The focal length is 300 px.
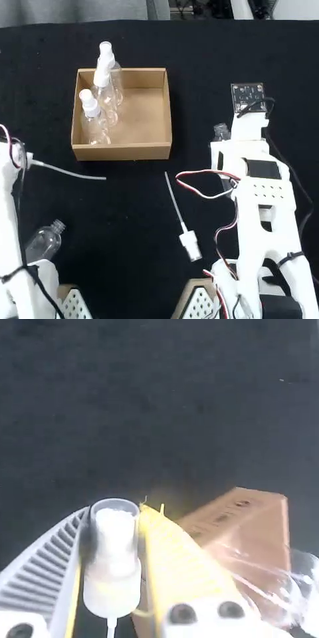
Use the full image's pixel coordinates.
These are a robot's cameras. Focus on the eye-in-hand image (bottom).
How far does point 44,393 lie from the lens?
0.193m

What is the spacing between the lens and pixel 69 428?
20.6cm

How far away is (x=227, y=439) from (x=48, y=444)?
17.6 cm

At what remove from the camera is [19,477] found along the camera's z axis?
0.190 metres

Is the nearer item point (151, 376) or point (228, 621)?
point (228, 621)

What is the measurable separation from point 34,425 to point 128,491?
89 millimetres

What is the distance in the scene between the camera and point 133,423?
0.237 metres

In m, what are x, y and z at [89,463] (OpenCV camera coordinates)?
(-0.052, -0.011, 0.219)

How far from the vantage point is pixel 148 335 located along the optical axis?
0.235 meters

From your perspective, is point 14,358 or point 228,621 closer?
point 228,621

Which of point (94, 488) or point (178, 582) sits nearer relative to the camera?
point (178, 582)

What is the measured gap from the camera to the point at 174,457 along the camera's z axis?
10.45 inches

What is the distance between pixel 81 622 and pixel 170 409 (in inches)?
7.27

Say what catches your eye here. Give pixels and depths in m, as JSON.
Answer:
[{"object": "box", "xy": [240, 522], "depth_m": 0.250}]

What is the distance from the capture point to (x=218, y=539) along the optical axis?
239mm

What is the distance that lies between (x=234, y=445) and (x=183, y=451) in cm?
6.7

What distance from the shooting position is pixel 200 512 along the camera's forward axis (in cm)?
28.0

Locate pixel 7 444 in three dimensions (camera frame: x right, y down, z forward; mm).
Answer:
(-96, -22, 183)
